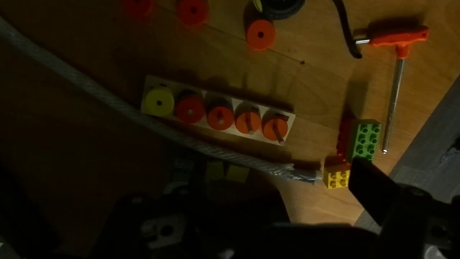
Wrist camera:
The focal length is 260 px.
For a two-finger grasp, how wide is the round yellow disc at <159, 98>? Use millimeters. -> ~37 millimeters
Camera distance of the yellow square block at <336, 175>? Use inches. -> ~16.5 inches
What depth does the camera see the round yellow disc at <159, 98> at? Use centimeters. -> ~33.8 centimeters
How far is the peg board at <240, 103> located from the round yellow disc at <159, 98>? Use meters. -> ~0.110 meters
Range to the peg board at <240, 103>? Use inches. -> ~14.5 inches
